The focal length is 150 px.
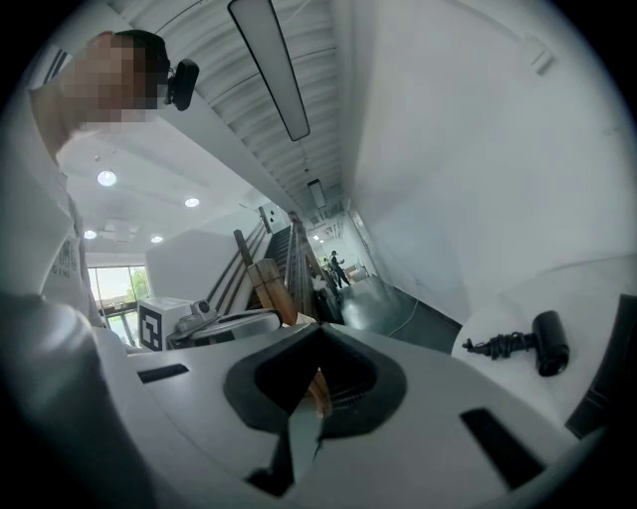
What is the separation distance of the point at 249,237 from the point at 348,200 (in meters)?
2.632

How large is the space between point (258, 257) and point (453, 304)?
3744 mm

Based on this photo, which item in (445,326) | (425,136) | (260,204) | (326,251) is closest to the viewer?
(425,136)

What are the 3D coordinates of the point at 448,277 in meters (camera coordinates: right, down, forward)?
(1.023, 0.213, 0.986)

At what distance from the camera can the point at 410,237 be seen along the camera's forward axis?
137.1 centimetres

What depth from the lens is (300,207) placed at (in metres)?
3.442

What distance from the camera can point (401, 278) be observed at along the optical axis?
2.174 m

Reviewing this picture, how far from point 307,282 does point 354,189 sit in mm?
1708

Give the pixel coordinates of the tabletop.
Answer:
(597,298)

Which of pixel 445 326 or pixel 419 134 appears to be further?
pixel 445 326

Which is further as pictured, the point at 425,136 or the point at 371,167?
the point at 371,167

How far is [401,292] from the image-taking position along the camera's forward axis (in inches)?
94.74

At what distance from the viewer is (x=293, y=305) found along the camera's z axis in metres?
0.977

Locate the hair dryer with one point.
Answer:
[549,344]

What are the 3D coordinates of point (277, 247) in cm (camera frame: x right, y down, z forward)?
(-123.6, -12.4, 413.5)

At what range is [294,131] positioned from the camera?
42.10 inches

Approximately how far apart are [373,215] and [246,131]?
1913 millimetres

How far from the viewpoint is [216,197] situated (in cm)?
314.0

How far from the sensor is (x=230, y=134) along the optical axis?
0.960 meters
